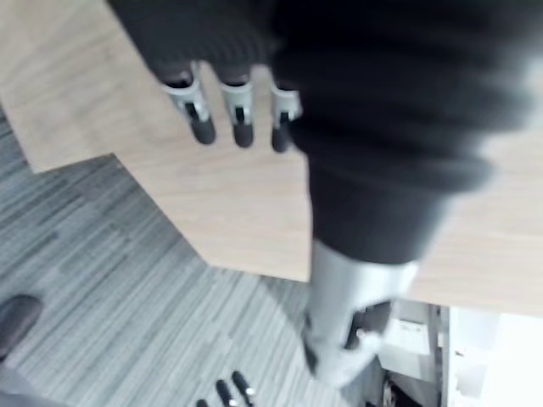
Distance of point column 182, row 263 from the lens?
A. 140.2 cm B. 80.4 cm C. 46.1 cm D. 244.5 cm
B
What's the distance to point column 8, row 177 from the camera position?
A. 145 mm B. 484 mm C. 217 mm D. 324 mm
B
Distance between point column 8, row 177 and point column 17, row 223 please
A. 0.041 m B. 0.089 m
B
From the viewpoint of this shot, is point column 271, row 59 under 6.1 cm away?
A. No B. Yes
A
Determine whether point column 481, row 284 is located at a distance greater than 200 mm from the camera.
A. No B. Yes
B
